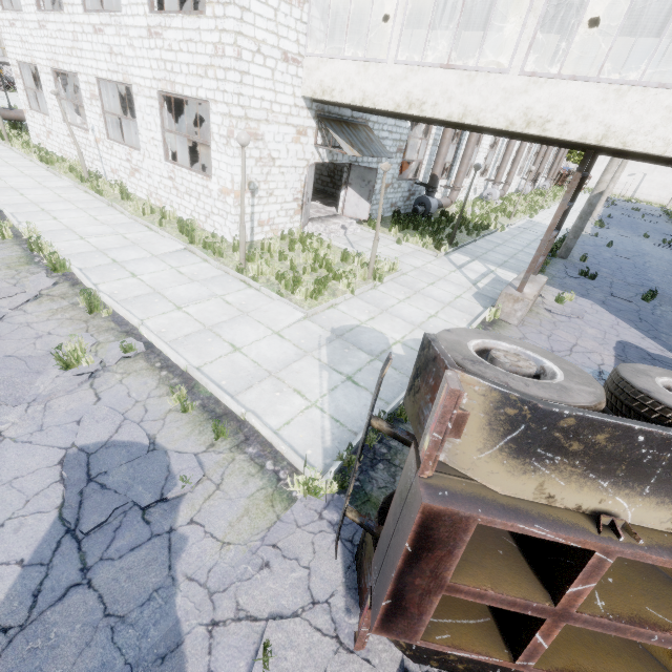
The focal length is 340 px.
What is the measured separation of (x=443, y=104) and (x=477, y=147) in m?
19.9

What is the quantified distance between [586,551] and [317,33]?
13561mm

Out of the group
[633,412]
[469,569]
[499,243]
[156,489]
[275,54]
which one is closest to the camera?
[469,569]

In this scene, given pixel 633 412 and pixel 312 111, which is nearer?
pixel 633 412

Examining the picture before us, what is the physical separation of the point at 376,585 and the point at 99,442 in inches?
155

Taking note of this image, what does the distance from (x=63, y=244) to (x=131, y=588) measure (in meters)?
9.61

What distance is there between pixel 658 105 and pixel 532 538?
8282mm

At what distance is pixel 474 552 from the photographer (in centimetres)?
249

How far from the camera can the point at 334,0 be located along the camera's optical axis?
10.2 m

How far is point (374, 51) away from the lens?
12.4 meters

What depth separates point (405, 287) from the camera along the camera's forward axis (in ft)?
34.9

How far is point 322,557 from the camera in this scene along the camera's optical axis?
3773mm

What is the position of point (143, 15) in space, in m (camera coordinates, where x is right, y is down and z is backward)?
(-5.86, -9.76, -10.23)

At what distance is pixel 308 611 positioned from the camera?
11.0ft

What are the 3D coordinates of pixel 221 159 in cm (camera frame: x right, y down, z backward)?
(-353, -543, -1031)

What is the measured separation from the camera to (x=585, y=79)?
22.2ft

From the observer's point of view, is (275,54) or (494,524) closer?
(494,524)

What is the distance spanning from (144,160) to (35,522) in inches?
533

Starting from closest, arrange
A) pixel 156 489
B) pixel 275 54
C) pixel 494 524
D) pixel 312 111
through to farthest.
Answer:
pixel 494 524, pixel 156 489, pixel 275 54, pixel 312 111

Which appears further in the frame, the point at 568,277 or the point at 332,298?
the point at 568,277

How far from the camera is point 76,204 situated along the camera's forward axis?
12.2m

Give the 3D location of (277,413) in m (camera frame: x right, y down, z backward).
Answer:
(-0.94, 1.25, -5.43)

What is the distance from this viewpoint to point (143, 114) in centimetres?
1201
